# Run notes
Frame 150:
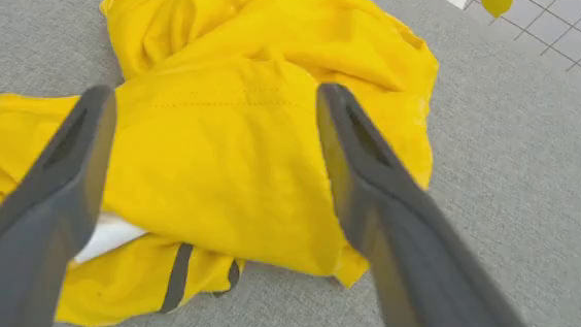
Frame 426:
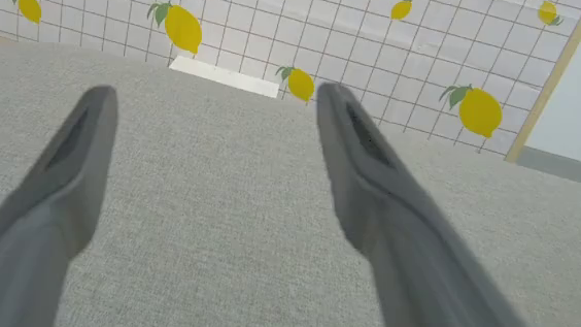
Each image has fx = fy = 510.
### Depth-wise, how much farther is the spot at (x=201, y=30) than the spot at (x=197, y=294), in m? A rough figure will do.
Roughly 0.69m.

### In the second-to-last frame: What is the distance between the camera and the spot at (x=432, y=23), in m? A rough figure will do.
Depth: 0.40m.

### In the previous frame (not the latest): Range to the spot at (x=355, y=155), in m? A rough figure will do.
About 0.09m.

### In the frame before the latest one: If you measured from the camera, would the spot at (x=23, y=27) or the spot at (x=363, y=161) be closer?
The spot at (x=363, y=161).

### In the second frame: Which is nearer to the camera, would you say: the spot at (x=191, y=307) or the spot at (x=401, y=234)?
The nearer one is the spot at (x=401, y=234).

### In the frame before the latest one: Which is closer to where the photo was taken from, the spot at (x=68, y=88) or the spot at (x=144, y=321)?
Closer: the spot at (x=144, y=321)

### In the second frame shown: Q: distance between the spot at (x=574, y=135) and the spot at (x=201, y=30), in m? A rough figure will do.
I get 0.88m.

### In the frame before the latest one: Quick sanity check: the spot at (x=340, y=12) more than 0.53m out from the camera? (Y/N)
N

